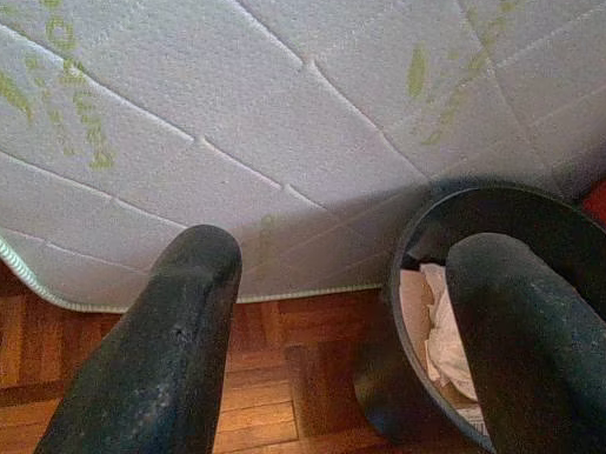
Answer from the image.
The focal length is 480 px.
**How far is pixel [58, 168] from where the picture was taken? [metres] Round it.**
0.38 m

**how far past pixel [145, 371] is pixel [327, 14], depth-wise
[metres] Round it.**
0.24 m

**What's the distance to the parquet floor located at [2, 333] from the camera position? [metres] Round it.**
0.65 m

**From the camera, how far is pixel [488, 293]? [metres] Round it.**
0.08 m

